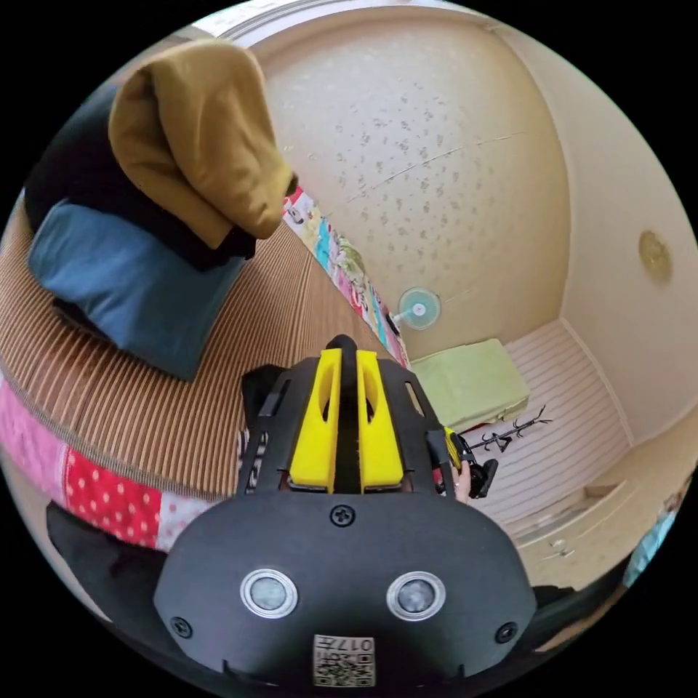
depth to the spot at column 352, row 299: 143.9 centimetres.
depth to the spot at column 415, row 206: 161.7 centimetres.
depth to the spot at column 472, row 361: 297.9 centimetres.
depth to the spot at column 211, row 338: 37.0 centimetres.
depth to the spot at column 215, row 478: 25.9 centimetres.
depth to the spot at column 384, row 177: 140.1 centimetres.
